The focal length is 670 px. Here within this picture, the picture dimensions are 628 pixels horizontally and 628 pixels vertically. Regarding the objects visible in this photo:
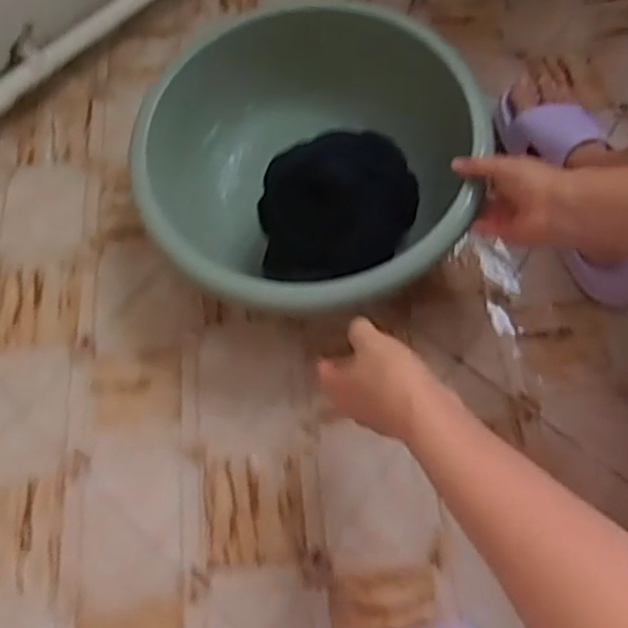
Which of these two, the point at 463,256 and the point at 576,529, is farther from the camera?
the point at 463,256

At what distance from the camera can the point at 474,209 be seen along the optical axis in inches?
22.86

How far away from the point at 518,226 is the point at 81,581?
477 millimetres

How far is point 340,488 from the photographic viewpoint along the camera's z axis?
2.184 feet

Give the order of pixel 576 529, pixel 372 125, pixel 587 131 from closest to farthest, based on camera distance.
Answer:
1. pixel 576 529
2. pixel 587 131
3. pixel 372 125

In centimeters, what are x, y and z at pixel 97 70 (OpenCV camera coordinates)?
(-27.0, -30.5, 79.0)

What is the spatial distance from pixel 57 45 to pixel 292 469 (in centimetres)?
52.8

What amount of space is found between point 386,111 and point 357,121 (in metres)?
0.037

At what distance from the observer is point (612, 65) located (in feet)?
2.591

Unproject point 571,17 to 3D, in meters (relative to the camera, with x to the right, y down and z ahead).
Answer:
(0.339, -0.389, 0.809)

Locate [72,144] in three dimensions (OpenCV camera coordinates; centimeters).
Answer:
(-28.3, -20.2, 76.4)

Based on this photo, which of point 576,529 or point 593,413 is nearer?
point 576,529

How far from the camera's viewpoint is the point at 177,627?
64.0 cm

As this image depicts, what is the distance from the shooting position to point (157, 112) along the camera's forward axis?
2.300 ft

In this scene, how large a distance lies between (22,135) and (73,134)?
5.8 cm

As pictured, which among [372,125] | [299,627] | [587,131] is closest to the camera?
[299,627]

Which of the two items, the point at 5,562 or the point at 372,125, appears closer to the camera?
the point at 5,562

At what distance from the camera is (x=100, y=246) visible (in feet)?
2.388

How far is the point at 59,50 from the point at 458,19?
50.3 cm

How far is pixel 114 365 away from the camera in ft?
2.282

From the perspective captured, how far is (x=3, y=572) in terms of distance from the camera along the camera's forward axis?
650 mm

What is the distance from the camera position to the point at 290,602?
25.07 inches

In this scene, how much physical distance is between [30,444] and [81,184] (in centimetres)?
27.2
